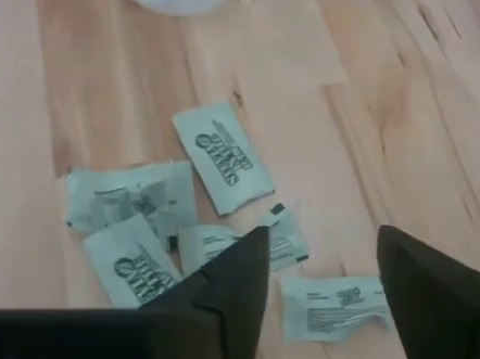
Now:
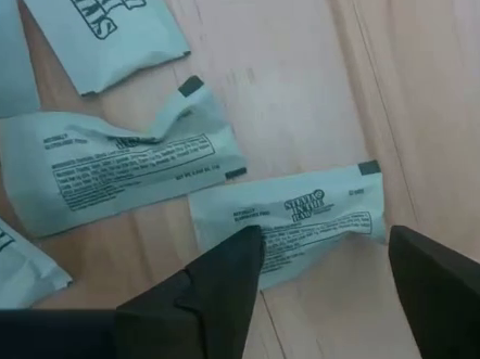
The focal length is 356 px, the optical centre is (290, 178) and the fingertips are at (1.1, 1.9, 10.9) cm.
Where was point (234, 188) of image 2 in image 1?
[307, 280]
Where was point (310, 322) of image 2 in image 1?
out of view
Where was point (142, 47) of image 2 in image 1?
[251, 188]
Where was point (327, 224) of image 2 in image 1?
[361, 310]
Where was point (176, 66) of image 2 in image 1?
[268, 197]
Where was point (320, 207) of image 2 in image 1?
[357, 299]
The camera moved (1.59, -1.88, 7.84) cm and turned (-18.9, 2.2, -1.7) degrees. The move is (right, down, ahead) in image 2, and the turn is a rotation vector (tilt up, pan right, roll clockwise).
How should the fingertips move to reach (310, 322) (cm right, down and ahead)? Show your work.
Same point in image 1: out of view, so can't triangulate
Depth ≈ 11.5 cm
Right of the camera = (x - centre x) × depth / focal length = (310 - 290) × 11.5 / 356 = 0.6 cm
Down from the camera = (y - centre y) × depth / focal length = (322 - 178) × 11.5 / 356 = 4.7 cm
From the fingertips = (right, down, depth) - fingertips = (0.6, 4.7, 11.5) - (1.1, 1.9, 10.9) = (-0.5, 2.8, 0.6) cm
Between the fingers? no
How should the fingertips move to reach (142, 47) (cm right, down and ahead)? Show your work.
Same point in image 1: (251, 188)
Lens distortion: small
With the camera's turn undone = (251, 188) rotated by (18.9, -2.2, 1.7) degrees = (236, 65)
Disparity in x = 236 - 142 = 94 px
Pixels from centre = 236 - 290 = -54 px
Depth = (focal length × move right - pixels from centre × move ahead) / disparity = (356 × 1.59 - (-54) × 7.84) / 94 = (566.04 - (-423.36)) / 94 = 989.4 / 94 = 10.5 cm
Right of the camera = (x - centre x) × depth / focal length = (142 - 290) × 10.5 / 356 = -4.4 cm
Down from the camera = (y - centre y) × depth / focal length = (47 - 178) × 10.5 / 356 = -3.9 cm
From the fingertips = (right, down, depth) - fingertips = (-4.4, -3.9, 10.5) - (1.1, 1.9, 10.9) = (-5.5, -5.8, -0.4) cm
Between the fingers? no
